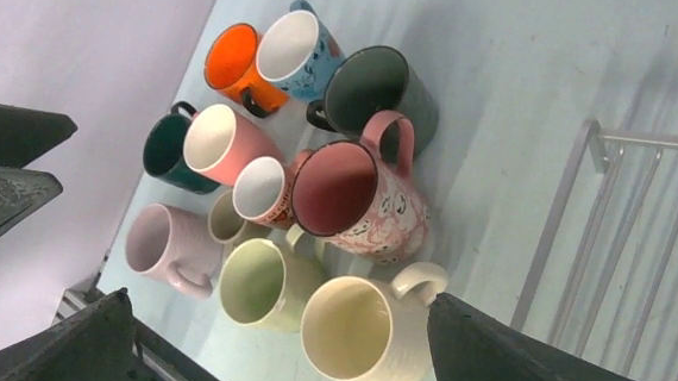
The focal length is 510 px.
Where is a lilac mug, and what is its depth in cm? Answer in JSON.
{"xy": [174, 250], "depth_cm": 60.3}
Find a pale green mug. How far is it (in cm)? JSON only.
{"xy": [257, 267], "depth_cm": 53.4}
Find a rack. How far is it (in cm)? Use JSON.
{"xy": [635, 316], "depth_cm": 38.2}
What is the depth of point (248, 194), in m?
0.547
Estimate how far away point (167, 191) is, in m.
0.776
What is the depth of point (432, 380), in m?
0.462
